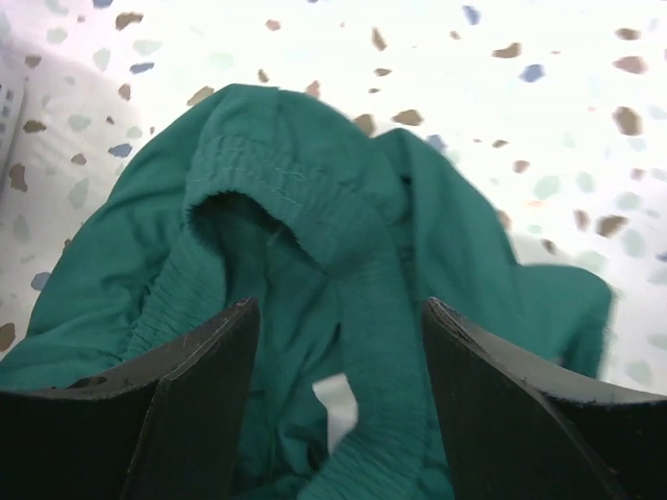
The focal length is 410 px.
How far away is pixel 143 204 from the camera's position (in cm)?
25.3

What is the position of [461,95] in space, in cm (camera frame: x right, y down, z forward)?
(8.0, -10.8, 27.3)

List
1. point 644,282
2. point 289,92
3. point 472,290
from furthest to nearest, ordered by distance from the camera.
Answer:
1. point 644,282
2. point 289,92
3. point 472,290

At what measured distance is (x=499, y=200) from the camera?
0.273 m

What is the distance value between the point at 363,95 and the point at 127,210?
6.62 inches

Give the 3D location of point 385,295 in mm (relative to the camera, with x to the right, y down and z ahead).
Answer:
(27, 24, 254)

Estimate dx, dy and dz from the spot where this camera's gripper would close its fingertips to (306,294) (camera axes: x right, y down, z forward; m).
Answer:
(-0.021, 0.007, 0.119)

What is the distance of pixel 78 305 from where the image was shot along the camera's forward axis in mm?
246

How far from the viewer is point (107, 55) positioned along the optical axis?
275 millimetres

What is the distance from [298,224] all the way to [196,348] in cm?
12.3

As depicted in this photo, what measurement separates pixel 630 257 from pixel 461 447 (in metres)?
0.243

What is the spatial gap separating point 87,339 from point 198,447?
0.198 meters

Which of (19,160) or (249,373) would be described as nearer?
(249,373)

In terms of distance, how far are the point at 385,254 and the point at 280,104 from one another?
0.350ft

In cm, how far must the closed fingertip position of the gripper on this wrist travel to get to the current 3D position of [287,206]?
7.8

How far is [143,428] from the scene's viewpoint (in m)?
0.064

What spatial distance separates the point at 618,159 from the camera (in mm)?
272

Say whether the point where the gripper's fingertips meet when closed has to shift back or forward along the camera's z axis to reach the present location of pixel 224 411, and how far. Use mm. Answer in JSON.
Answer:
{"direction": "back", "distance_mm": 43}

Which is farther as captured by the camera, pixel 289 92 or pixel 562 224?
pixel 562 224

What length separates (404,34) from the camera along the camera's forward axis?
0.897 feet

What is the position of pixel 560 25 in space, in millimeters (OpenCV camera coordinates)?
(147, -156, 273)

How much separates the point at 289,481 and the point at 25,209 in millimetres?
252

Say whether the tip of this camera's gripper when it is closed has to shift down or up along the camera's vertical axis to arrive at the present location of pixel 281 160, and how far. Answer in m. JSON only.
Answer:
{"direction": "up", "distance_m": 0.069}

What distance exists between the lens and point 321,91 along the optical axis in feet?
0.899

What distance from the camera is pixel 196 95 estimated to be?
0.275 metres

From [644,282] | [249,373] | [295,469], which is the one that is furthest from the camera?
[644,282]

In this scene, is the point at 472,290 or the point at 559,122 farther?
the point at 559,122
